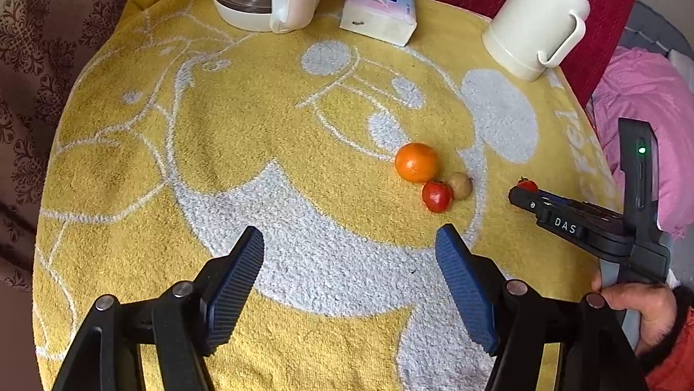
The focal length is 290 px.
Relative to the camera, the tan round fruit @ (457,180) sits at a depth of 0.26m.
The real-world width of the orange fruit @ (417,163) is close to 0.04m.
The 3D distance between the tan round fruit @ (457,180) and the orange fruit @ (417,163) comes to 0.05m.
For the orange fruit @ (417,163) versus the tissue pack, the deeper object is the tissue pack.
